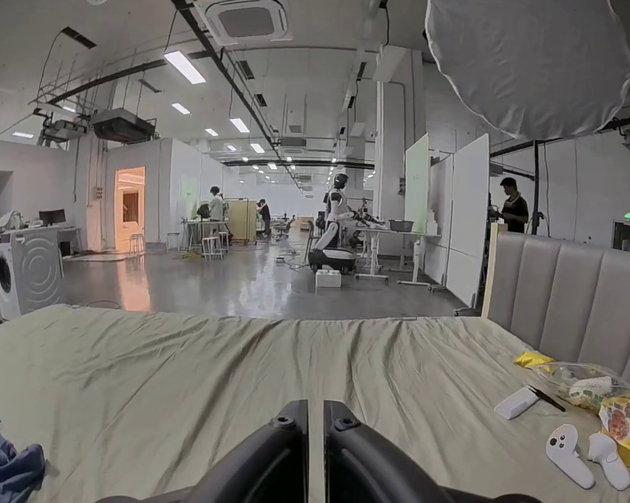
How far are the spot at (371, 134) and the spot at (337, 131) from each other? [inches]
44.8 in
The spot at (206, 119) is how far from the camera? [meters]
7.037 m
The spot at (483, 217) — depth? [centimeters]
231.0 cm
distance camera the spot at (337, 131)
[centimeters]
757.2 cm
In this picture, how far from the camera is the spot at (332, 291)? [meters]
3.325 m
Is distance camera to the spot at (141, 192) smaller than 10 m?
Yep
